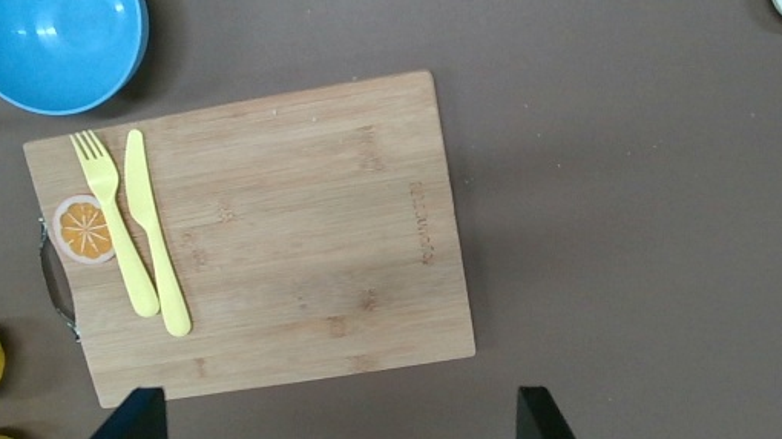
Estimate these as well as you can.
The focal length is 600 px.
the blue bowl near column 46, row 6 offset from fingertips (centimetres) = 24.1 left; 16.4 up; 29.4 forward
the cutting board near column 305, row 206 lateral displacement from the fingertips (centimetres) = 4.9 left
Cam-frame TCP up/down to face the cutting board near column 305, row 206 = up
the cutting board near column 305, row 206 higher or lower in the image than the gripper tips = higher
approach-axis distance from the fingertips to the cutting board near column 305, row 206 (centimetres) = 30.6
